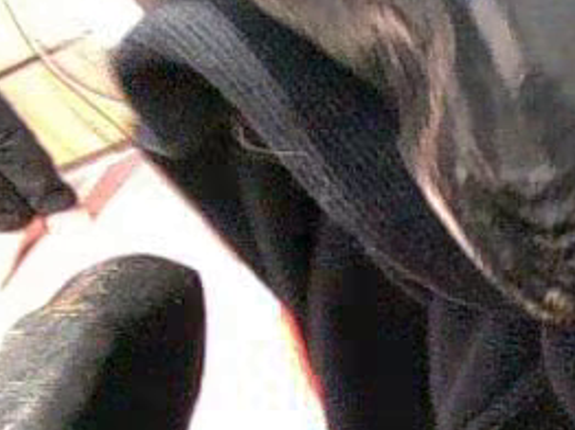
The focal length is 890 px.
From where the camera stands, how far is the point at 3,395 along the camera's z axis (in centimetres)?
6.7

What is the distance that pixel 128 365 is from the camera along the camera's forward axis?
0.078 metres

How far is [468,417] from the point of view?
10.7 centimetres

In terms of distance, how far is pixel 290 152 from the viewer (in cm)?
8.0

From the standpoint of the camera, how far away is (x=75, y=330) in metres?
0.075

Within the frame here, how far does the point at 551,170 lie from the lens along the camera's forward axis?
5.8 centimetres

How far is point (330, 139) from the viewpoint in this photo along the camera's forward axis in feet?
0.257

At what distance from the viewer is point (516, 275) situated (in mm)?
58
